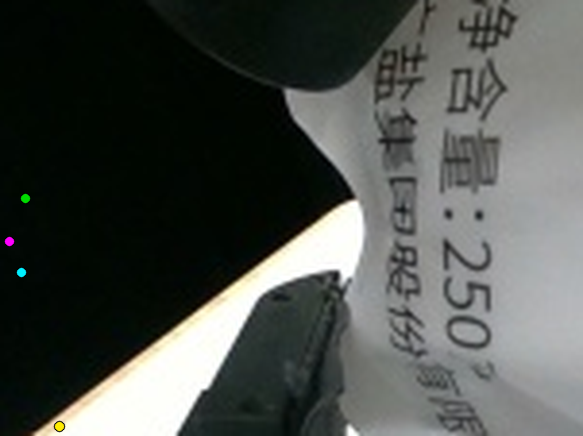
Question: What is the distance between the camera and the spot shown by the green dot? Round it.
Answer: roughly 30 in

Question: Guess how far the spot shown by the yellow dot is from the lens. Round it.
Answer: roughly 18 in

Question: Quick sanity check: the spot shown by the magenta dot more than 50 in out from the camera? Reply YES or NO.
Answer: NO

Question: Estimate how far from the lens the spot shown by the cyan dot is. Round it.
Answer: roughly 30 in

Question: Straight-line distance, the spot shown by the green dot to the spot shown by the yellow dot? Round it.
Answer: roughly 14 in

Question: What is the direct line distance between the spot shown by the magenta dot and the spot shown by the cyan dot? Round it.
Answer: roughly 1 in

